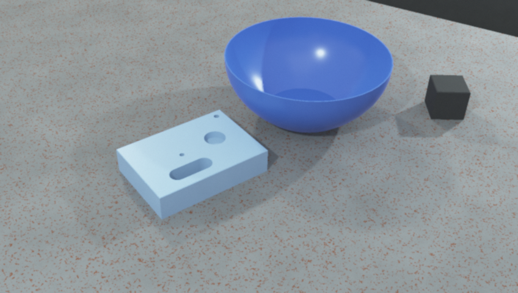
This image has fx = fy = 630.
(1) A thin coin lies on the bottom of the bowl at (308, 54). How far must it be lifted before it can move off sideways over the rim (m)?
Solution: 0.06
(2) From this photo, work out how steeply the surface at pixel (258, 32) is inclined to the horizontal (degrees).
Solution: 80
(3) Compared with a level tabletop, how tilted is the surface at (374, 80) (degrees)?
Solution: 58
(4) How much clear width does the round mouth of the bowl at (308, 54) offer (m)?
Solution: 0.16
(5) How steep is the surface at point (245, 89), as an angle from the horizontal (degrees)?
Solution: 85
